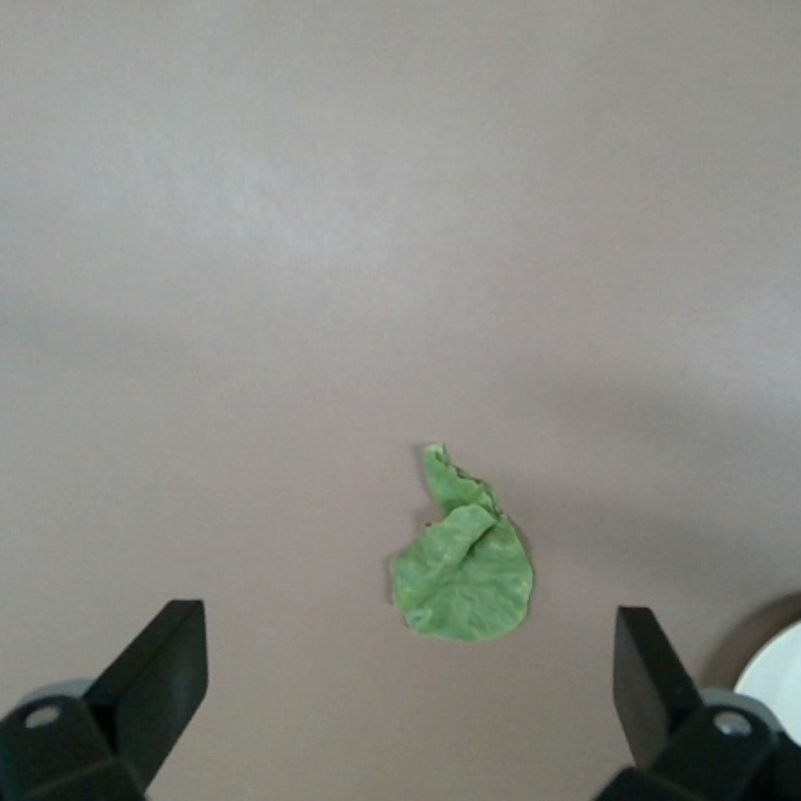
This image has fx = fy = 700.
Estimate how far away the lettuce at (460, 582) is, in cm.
54.1
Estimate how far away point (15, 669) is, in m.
0.54
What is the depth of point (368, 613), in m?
0.53
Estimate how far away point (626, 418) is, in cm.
50.4
